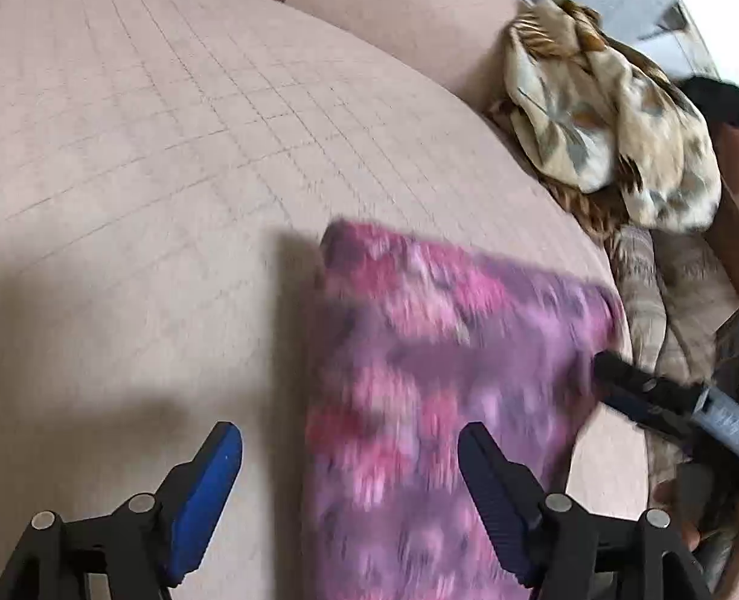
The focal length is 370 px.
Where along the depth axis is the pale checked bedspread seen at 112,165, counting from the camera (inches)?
It's 6 inches away.
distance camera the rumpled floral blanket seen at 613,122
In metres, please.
Its depth is about 0.44 metres.
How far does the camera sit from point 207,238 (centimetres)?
That's 18 centimetres.
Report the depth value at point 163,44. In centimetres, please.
Approximately 22 centimetres.
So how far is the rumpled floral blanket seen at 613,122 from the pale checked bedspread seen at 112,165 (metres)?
Close to 0.63 metres.
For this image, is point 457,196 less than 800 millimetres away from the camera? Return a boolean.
true
